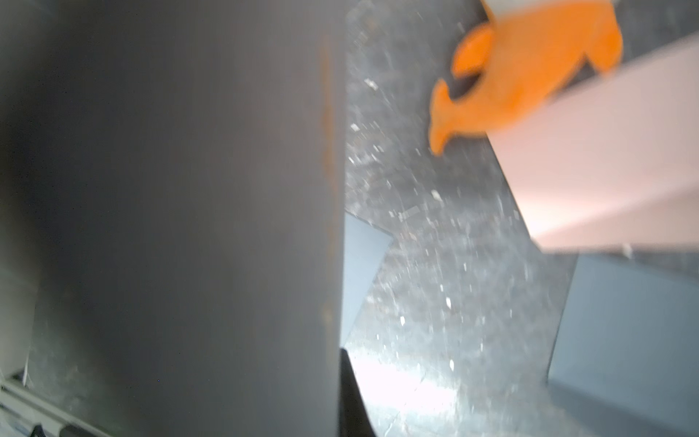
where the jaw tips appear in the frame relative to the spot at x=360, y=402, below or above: above
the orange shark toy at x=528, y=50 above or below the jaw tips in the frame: above
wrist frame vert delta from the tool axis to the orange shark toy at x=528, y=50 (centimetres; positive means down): -11.3
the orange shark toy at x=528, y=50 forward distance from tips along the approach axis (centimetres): 17.1
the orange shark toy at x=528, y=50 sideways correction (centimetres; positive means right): 15.2
